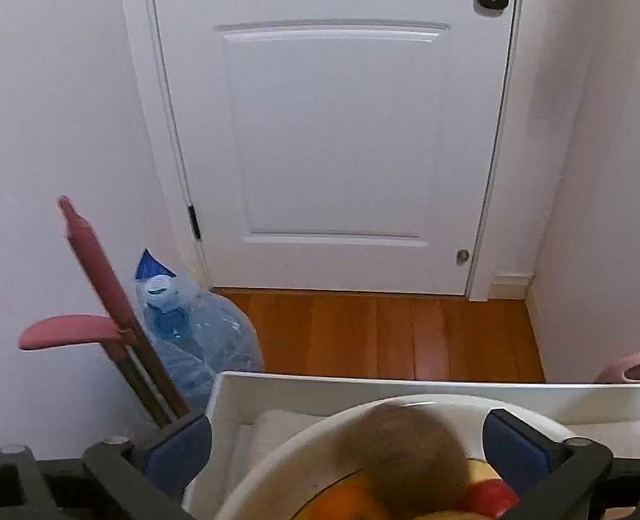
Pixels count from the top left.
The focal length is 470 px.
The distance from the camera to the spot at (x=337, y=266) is 52.3 in.
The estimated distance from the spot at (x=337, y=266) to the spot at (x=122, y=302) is 39.3 in.
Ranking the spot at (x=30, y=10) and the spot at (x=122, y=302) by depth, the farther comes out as the spot at (x=30, y=10).
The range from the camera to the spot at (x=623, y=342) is 28.7 in.
